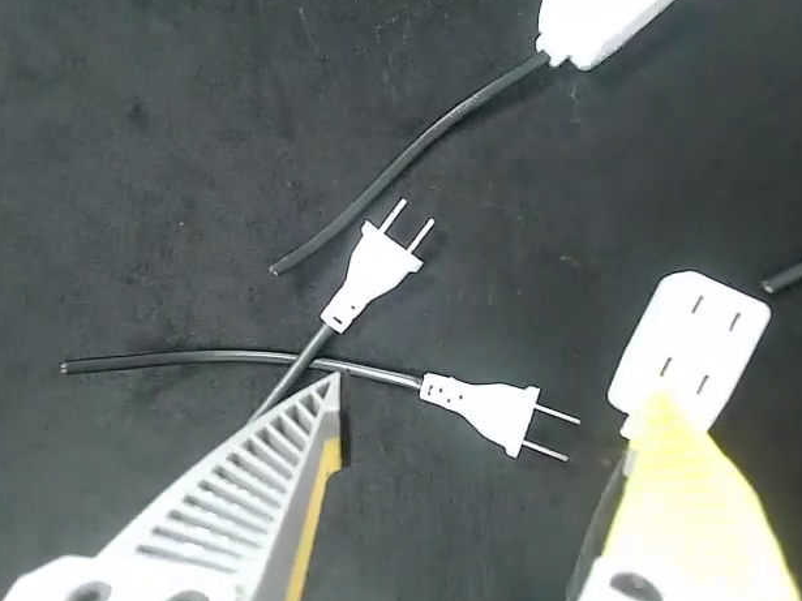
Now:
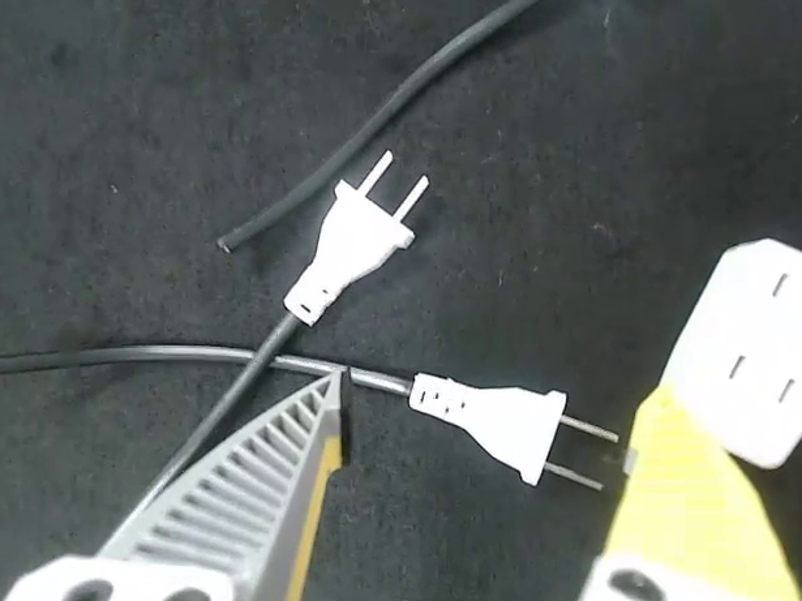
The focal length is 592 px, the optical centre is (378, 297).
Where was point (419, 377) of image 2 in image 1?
[427, 376]
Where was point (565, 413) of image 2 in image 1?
[538, 403]
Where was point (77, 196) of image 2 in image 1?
[149, 228]
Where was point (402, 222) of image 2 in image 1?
[413, 253]
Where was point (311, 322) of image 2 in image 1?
[341, 331]
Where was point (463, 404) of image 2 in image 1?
[461, 396]
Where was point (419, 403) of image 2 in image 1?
[427, 395]
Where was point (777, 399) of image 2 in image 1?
[696, 391]
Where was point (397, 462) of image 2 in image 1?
[409, 441]
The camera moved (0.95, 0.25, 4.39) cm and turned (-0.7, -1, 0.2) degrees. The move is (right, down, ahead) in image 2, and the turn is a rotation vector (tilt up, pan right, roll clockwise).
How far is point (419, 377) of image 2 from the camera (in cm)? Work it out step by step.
In image 1: (427, 376)
Lens distortion: small
With the camera's turn undone = (427, 376) rotated by (0.7, 1, -0.2) degrees = (438, 369)
Parallax in x = 438 − 419 = 19 px
Pixels from centre = 438 − 378 = 60 px
Depth = (focal length × move right − pixels from centre × move ahead) / parallax = (592 × 0.95 − 60 × 4.39) / 19 = (562.4 − 263.4) / 19 = 299 / 19 = 15.7 cm
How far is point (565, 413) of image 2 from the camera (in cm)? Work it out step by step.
In image 1: (538, 403)
Lens distortion: small
With the camera's turn undone = (538, 403) rotated by (0.7, 1, -0.2) degrees = (549, 395)
Parallax in y = 395 − 413 = -18 px
Pixels from centre = 395 − 297 = 98 px
Depth = (focal length × move down − pixels from centre × move ahead) / parallax = (592 × 0.25 − 98 × 4.39) / (-18) = (148 − 430.22) / (-18) = -282.22 / (-18) = 15.7 cm
